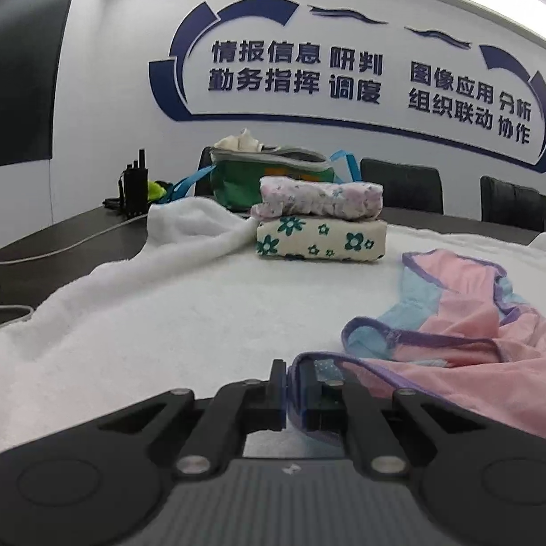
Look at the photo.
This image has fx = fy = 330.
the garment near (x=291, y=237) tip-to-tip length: 6.8 in
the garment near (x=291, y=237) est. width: 2.2 in
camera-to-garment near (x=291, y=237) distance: 16.9 in
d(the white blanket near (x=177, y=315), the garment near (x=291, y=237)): 7.9 in
